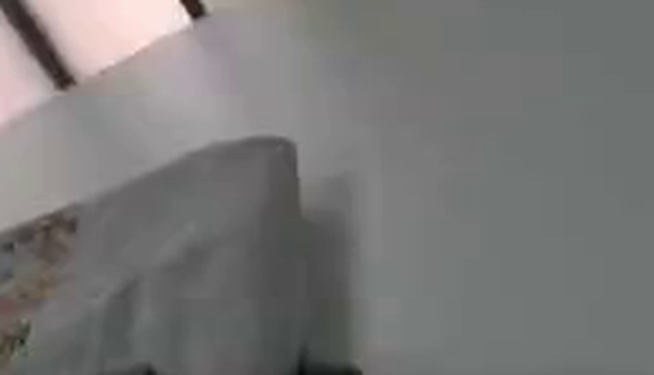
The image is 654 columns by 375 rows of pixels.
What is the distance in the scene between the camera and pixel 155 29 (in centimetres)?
185.4

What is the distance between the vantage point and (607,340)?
0.198 m

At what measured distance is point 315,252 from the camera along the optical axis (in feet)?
0.936

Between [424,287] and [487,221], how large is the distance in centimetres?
2.9

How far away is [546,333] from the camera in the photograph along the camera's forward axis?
20.9 cm

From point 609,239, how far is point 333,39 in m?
0.239

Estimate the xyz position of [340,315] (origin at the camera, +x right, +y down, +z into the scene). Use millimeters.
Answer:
(3, 38, 251)

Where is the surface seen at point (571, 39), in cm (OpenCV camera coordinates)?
(8.6, -5.3, 31.6)

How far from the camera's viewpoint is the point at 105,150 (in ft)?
1.581

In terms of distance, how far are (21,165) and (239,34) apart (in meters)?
0.171

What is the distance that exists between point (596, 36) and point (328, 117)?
111 mm

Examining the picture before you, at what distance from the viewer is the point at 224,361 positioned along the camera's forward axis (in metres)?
0.238

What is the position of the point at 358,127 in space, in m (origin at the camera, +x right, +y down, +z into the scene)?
(0.011, -0.024, 0.342)

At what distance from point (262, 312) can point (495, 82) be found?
129mm

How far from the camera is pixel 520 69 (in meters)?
0.315

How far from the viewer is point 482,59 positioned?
0.337 m

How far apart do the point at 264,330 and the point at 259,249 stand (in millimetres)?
36

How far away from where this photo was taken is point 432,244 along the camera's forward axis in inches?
10.14
